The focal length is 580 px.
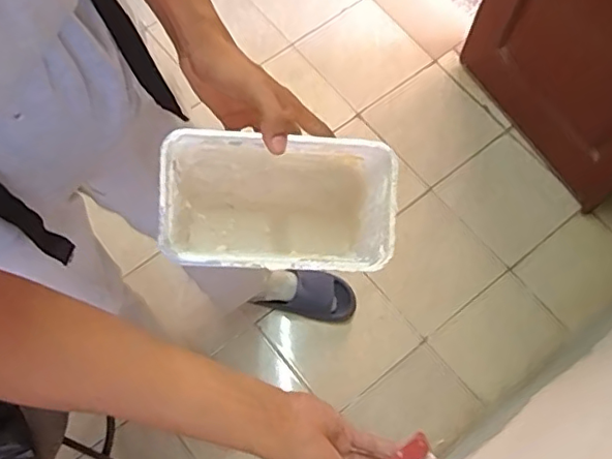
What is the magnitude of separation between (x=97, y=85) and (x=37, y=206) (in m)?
0.128

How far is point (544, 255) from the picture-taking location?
150.7 cm

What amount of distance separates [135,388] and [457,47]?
1602mm

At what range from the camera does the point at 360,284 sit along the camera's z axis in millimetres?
1446

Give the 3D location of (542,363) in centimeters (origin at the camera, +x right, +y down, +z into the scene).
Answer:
(57.5, 32.8, 138.0)

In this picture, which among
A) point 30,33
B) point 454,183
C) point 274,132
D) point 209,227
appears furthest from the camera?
point 454,183

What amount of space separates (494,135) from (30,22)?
57.32 inches

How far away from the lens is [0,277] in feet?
1.330

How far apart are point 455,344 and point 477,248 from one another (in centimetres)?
26.9

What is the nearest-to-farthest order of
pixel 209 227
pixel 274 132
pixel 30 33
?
pixel 30 33 → pixel 274 132 → pixel 209 227

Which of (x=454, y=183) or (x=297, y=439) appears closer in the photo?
(x=297, y=439)

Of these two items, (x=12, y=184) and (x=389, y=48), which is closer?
(x=12, y=184)

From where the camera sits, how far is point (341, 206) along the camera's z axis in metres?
0.629

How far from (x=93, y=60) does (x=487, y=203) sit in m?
1.236

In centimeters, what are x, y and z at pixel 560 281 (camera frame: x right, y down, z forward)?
(65.2, 13.7, 147.2)

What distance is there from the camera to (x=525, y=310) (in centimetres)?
145.1

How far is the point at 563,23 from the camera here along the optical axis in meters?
1.398

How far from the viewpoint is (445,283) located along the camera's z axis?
148.3 cm

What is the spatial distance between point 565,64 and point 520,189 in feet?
1.067

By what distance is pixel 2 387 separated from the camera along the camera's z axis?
0.377 m

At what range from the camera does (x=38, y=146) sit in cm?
52.8

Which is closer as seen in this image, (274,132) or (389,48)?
(274,132)

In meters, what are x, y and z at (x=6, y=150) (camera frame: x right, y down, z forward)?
(-0.249, -0.064, 0.505)
